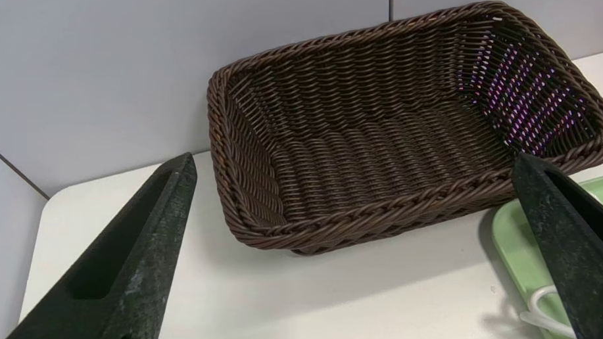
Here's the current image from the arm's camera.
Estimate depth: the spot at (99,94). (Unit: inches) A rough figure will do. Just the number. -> 16
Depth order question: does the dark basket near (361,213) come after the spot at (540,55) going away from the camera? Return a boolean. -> false
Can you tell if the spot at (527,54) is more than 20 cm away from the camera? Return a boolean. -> true
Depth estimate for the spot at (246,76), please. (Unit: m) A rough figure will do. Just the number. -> 0.40
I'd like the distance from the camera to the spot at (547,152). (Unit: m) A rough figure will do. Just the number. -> 0.36
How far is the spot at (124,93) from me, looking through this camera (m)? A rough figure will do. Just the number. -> 0.40
